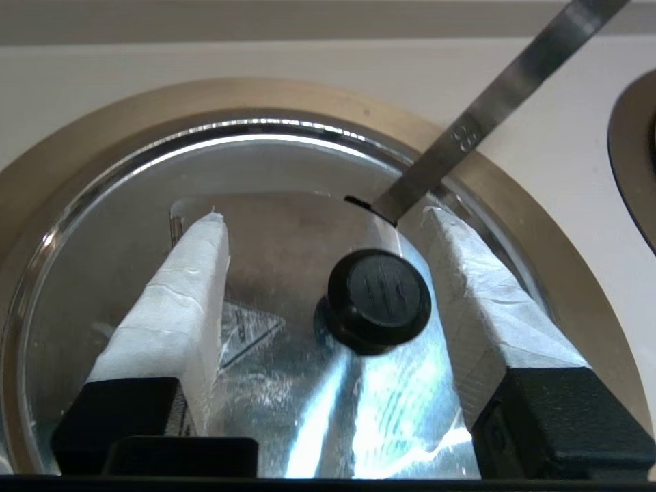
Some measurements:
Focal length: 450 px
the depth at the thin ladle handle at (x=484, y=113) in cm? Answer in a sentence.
From the viewpoint of this photo, the thin ladle handle at (x=484, y=113) is 19.3 cm away.
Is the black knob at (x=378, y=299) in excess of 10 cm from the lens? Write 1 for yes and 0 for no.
1
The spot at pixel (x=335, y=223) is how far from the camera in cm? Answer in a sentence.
In camera coordinates, the spot at pixel (x=335, y=223) has a depth of 22.2 cm.
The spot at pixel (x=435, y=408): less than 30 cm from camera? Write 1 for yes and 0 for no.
1
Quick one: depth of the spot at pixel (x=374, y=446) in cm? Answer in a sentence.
The depth of the spot at pixel (x=374, y=446) is 16.9 cm.
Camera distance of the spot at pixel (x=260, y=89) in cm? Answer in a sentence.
The spot at pixel (x=260, y=89) has a depth from the camera of 26.3 cm.
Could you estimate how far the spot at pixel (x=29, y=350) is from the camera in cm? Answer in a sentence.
The distance from the camera to the spot at pixel (x=29, y=350) is 15.2 cm.
